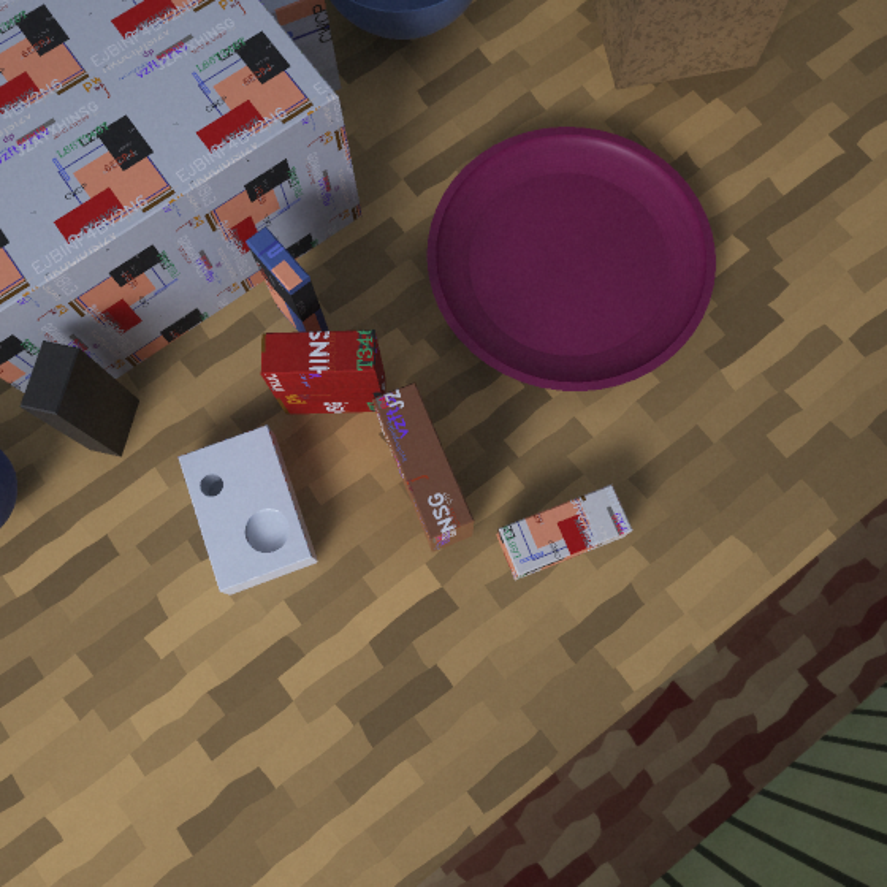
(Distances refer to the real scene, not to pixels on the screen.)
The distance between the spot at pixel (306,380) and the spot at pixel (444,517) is 8.8 centimetres.
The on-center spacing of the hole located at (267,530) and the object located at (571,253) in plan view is 21.0 centimetres.
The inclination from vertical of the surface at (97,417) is 0°.
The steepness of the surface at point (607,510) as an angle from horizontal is 0°.
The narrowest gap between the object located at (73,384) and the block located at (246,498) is 3.5 centimetres.
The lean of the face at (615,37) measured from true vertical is 0°.
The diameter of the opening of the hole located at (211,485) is 1.1 centimetres.
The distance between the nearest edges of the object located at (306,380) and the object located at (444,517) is 0.6 centimetres.
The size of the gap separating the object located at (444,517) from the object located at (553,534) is 1.2 centimetres.
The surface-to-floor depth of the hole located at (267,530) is 0.5 centimetres.
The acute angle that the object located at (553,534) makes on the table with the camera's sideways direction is 21°.
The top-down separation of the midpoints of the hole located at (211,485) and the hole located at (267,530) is 3.5 centimetres.
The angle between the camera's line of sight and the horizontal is 76°.
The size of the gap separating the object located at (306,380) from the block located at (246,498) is 1.2 centimetres.
